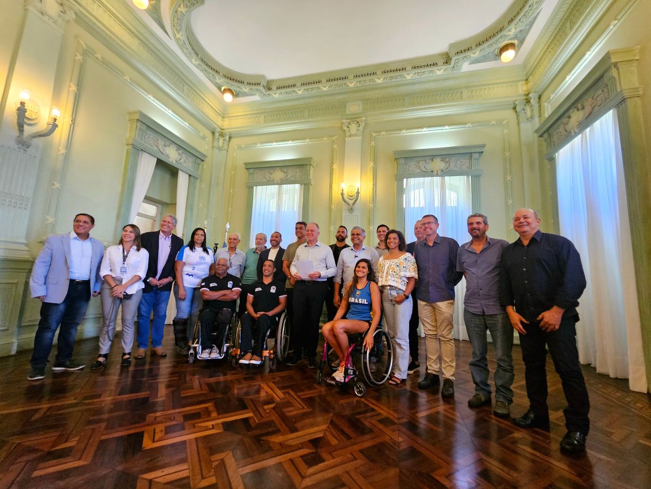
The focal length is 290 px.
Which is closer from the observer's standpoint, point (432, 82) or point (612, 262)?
point (612, 262)

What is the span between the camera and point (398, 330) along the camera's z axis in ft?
8.16

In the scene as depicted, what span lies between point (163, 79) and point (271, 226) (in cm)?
308

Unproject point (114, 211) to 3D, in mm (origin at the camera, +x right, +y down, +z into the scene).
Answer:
(-3059, -475, 4219)

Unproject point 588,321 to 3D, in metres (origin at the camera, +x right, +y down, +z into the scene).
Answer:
(2.95, 0.87, 3.27)

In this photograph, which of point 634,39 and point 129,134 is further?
point 129,134

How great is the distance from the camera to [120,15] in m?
4.12

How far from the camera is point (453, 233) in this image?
4.89 meters

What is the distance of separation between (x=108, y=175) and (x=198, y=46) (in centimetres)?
263

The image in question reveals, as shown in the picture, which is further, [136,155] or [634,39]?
[136,155]

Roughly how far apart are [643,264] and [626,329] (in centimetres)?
65

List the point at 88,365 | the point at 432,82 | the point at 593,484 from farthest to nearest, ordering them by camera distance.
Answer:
the point at 432,82
the point at 88,365
the point at 593,484

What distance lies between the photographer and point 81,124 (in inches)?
149

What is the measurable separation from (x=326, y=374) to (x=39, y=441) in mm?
1896

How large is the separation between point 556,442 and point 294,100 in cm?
630

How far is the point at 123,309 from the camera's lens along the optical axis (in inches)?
110

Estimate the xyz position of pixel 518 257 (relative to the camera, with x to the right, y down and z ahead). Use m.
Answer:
(1.27, 0.08, 1.92)

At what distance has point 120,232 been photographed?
13.9 ft

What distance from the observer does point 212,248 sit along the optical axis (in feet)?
19.4

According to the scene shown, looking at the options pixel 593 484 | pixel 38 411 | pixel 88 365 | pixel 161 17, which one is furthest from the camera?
pixel 161 17

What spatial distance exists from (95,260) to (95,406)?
137cm

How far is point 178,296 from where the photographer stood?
10.4ft

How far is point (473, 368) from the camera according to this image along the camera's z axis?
2188 mm
